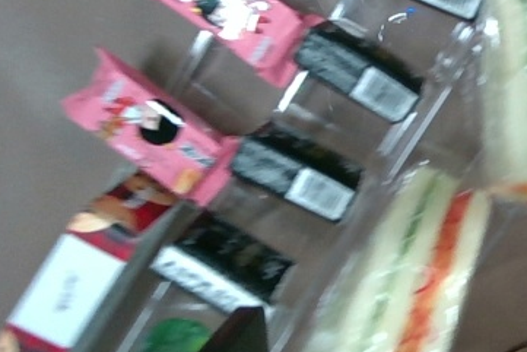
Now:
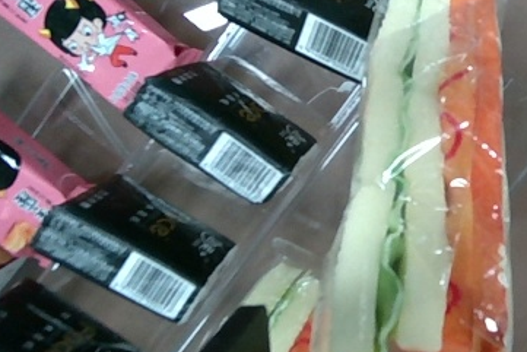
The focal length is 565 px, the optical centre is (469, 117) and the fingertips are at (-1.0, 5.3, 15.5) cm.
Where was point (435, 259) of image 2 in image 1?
out of view
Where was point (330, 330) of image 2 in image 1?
[516, 162]
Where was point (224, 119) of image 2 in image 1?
[369, 57]
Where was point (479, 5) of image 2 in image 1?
out of view
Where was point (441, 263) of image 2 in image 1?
out of view
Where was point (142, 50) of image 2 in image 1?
[273, 18]
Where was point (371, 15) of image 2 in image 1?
out of view
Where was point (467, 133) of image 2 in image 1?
out of view
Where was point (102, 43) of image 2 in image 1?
[241, 15]
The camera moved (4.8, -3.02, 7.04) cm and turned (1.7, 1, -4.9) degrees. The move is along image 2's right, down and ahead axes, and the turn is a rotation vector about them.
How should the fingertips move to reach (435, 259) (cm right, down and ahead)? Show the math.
In image 1: out of view, so can't triangulate
Depth by eye ~ 16.2 cm
Right of the camera = (x - centre x) * depth / focal length = (435 - 469) * 16.2 / 565 = -1.0 cm
Down from the camera = (y - centre y) * depth / focal length = (259 - 117) * 16.2 / 565 = 4.1 cm
From the fingertips = (right, down, depth) - fingertips = (-1.0, 4.1, 16.2) - (-1.0, 5.3, 15.5) = (0.0, -1.2, 0.7) cm
Between the fingers? maybe
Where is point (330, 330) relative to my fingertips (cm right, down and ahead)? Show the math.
In image 1: (516, 162)
Lens distortion: small
With the camera's turn undone = (516, 162) rotated by (-1.7, -1, 4.9) degrees = (501, 182)
Shift in x = 501 - 330 = 171 px
Pixels from centre = 501 - 469 = 32 px
Depth = (focal length * move right - pixels from centre * move ahead) / shift = (565 * 4.8 - 32 * 7.04) / 171 = (2712 - 225.28) / 171 = 2486.72 / 171 = 14.5 cm
Right of the camera = (x - centre x) * depth / focal length = (330 - 469) * 14.5 / 565 = -3.6 cm
Down from the camera = (y - centre y) * depth / focal length = (330 - 117) * 14.5 / 565 = 5.5 cm
From the fingertips = (right, down, depth) - fingertips = (-3.6, 5.5, 14.5) - (-1.0, 5.3, 15.5) = (-2.6, 0.2, -1.0) cm
Between the fingers? maybe
